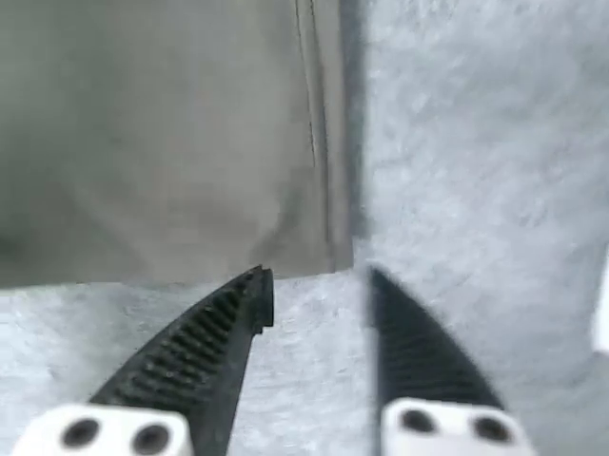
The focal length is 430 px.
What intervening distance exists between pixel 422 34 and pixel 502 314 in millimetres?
134

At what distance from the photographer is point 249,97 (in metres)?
0.19

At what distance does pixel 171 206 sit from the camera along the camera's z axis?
21.1 centimetres

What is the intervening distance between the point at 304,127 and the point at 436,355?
12.5 cm

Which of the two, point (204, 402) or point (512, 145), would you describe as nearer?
point (204, 402)

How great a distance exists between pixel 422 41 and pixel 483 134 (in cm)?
4.7

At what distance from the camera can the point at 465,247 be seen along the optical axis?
201mm

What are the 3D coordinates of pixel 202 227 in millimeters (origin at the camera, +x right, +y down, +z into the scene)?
(-48, 2, 212)

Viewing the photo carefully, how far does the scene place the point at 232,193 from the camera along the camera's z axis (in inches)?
8.10

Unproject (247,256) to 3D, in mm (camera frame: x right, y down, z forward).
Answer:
(-26, 17, 214)

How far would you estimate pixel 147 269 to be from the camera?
0.22m

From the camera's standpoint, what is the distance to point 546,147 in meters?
0.18

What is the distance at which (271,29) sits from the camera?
18.5 centimetres

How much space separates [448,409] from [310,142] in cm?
13.8

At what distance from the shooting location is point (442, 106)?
0.18 metres

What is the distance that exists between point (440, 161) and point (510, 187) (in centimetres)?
3.3

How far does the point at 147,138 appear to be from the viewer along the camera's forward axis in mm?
202

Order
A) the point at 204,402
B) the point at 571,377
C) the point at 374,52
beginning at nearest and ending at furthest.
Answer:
the point at 204,402 → the point at 374,52 → the point at 571,377

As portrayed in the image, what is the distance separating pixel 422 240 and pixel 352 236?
3.3cm

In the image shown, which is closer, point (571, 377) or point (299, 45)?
point (299, 45)

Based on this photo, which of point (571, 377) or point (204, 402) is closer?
point (204, 402)

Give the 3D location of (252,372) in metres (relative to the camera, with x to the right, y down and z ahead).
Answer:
(-0.025, 0.081, 0.233)

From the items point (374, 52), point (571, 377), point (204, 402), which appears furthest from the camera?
point (571, 377)
